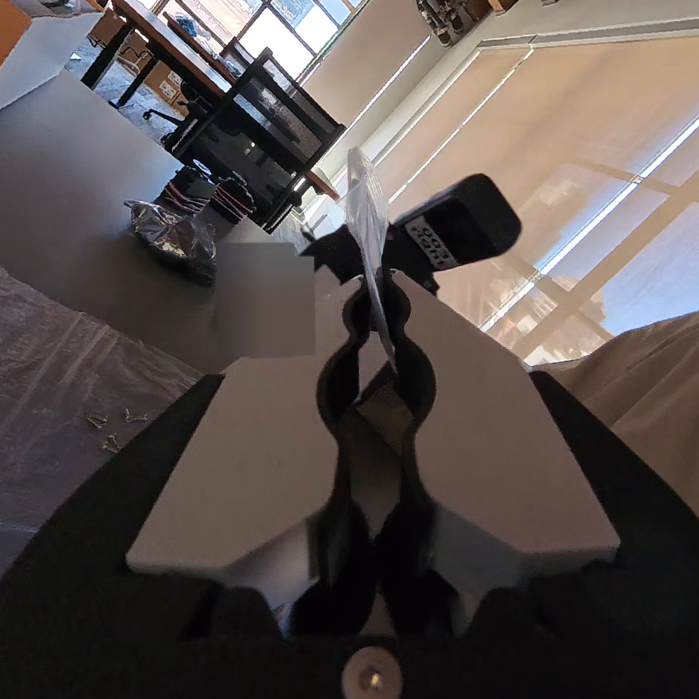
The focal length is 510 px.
How far apart are point x=370, y=346 and the grey table located at x=38, y=216 in real space, point to point? Reply in plain English. -> Just about 21.6 cm.
How far apart are point x=66, y=331 and point x=305, y=136 in real space, point to point? Reply in plain English. -> Just about 214.2 cm.
How far apart are point x=698, y=437 and point x=76, y=200 in real space, point to point? Reply in plain English. -> Just about 45.7 cm.
How far apart are point x=664, y=286 and point x=201, y=101 in real space, point to point? Reply in plain English. -> Just about 216.7 cm.
What distance separates the grey table located at x=38, y=216 from the camera? Reply in plain English. -> Around 32.0 cm.
